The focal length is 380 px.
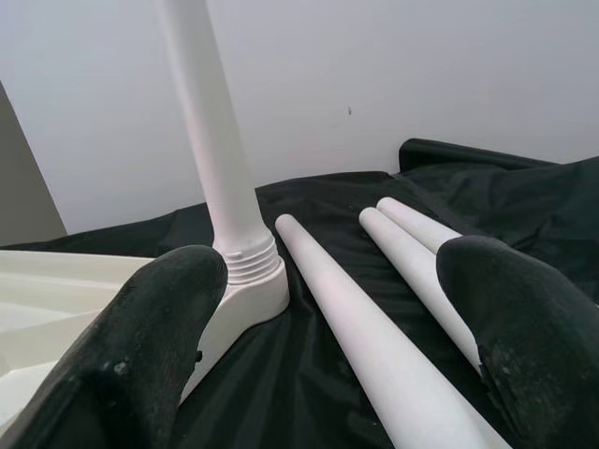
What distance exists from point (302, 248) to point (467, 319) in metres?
0.26

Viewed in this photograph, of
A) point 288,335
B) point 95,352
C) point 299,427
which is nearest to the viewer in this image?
point 95,352

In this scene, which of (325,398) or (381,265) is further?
(381,265)

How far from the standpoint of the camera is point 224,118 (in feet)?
0.89

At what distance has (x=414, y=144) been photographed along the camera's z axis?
0.68m

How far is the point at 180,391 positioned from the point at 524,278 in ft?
0.24

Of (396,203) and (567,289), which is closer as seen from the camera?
(567,289)

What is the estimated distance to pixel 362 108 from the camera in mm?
677

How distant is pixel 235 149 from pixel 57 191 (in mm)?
612

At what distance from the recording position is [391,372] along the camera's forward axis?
181mm

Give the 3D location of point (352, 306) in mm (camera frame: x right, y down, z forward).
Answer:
(33, 55, 234)

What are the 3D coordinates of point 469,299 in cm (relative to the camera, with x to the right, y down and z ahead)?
(3.9, 1.9, 8.7)

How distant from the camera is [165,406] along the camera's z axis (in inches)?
2.76

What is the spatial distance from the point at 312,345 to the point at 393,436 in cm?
11.0

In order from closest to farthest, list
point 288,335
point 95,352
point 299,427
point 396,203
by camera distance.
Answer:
point 95,352
point 299,427
point 288,335
point 396,203

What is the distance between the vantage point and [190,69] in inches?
10.12

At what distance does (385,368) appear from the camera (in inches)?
7.22

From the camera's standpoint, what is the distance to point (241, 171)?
283 mm

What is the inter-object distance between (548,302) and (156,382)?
0.07 metres

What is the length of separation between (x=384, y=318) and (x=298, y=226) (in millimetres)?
192

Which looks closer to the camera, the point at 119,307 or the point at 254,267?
the point at 119,307

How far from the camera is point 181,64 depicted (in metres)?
0.26

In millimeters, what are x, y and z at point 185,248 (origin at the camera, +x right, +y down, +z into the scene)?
(-28, 7, 92)
